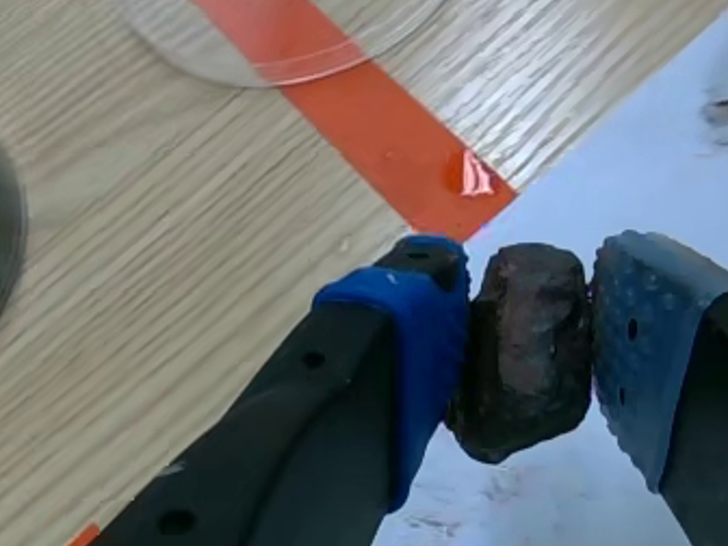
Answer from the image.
Question: What is the distance between the camera and the point at (536, 239), in cm? A rough figure will do. Don't use digits.
Answer: Sixteen centimetres

Question: By what amount is the point at (282, 224) deeper than the point at (557, 544), in cm? A rough figure will do. Don't use digits.
Answer: Four centimetres

Question: Calculate the distance from the point at (562, 503) to the point at (560, 293). Use cm. A rough figure will do. Don't use digits.
Answer: Four centimetres

Question: Is the point at (562, 503) nearer the camera than the point at (668, 53) is?
Answer: Yes

Question: From the viewpoint of this shot, is the point at (310, 31) under 40 centimetres away?
Answer: Yes

Question: Next, the distance between the point at (536, 239) and the point at (310, 31). Use cm. A rough figure will do. Don't use digits.
Answer: Seven centimetres

Question: What distance separates the point at (560, 293) from the camera, in cm? A rough figure will do. Don't use digits.
Answer: Fourteen centimetres

Question: Measure the straight-line distance from the point at (557, 544) to the point at (668, 53). Use cm. A rough figure will do. Don't use digits.
Answer: Ten centimetres

